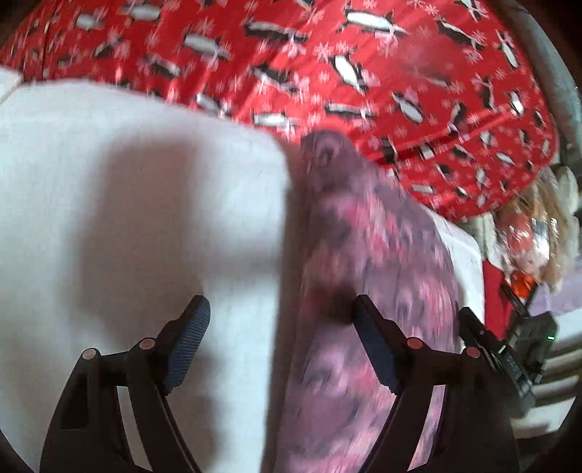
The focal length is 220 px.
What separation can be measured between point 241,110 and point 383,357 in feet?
0.865

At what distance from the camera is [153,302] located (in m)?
0.111

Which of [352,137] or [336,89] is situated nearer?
[336,89]

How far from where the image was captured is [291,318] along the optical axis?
14.7 cm

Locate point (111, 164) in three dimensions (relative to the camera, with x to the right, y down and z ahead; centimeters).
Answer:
(-13.0, -5.5, 12.7)

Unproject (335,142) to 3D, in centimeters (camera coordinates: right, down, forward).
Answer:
(4.4, -7.9, 17.2)

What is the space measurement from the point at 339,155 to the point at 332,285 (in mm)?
104

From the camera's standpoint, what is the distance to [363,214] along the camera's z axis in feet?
0.494

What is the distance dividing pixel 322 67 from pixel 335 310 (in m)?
0.212

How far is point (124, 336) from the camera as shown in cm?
9.6

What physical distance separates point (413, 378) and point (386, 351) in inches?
0.81

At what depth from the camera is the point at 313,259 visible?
0.138 m

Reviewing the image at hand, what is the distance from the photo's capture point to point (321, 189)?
15.7 centimetres

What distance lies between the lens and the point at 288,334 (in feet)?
0.465

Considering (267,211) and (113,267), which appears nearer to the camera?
(113,267)

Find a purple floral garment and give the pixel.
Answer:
[371,255]

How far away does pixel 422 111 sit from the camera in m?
0.190

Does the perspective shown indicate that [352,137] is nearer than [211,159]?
No
